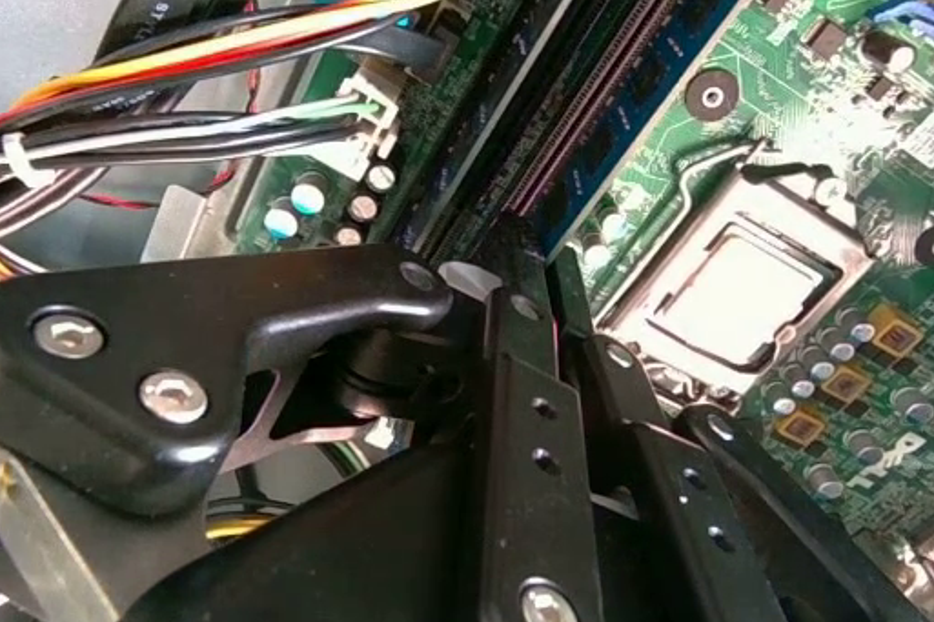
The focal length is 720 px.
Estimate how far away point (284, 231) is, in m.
0.174
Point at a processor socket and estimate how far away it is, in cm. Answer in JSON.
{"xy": [760, 266], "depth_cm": 18.0}
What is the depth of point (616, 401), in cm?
11.4
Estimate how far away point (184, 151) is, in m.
0.120
